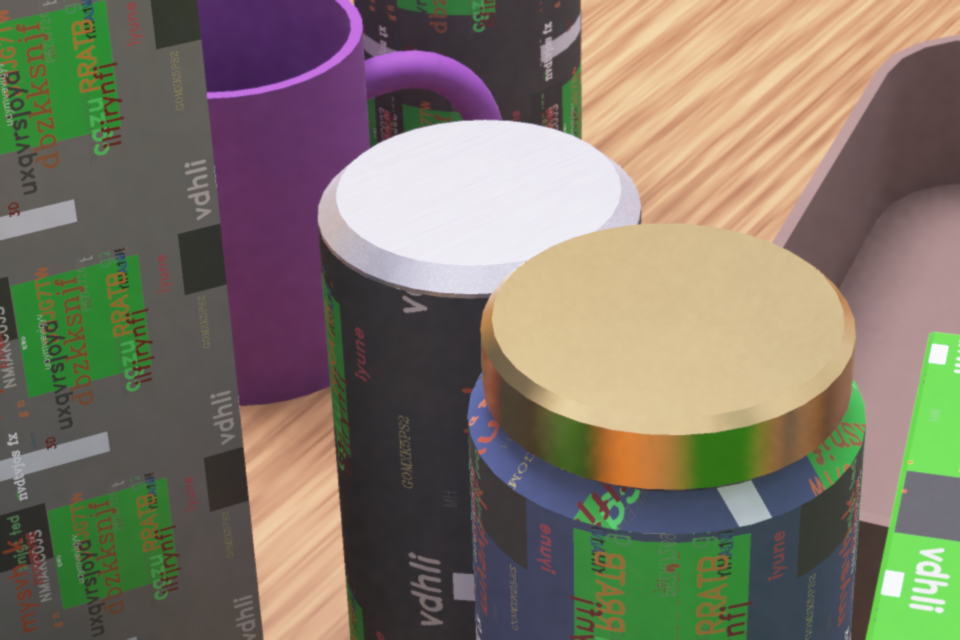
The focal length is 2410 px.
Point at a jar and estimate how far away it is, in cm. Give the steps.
Pixel: (665, 443)
Edge pixels: (468, 431), (865, 431)
Apparent span = 865 - 468 = 397 px
Real span ≈ 6.8 cm
Distance from the camera = focal length × real span / apparent span = 2410 × 6.8 / 397 = 41.3 cm
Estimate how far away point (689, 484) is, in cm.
39.0
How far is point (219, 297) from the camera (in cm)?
44.5
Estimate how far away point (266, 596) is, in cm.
57.4
